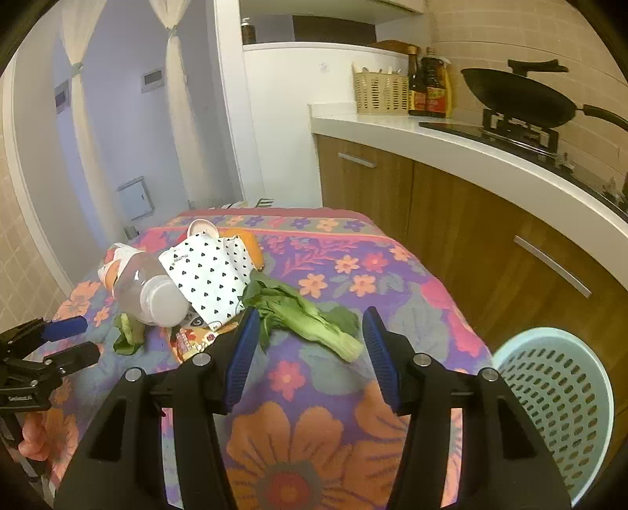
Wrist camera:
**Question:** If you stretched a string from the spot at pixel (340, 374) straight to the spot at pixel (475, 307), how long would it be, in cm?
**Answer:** 34.1cm

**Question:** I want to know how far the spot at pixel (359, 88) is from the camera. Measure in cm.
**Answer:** I'd estimate 61.7cm.

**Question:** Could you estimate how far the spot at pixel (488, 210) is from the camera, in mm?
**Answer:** Its depth is about 285mm.

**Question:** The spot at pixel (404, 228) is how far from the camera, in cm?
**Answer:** Looks like 49.2cm.

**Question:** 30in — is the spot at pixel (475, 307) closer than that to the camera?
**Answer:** Yes

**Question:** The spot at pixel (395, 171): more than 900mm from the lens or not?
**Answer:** No

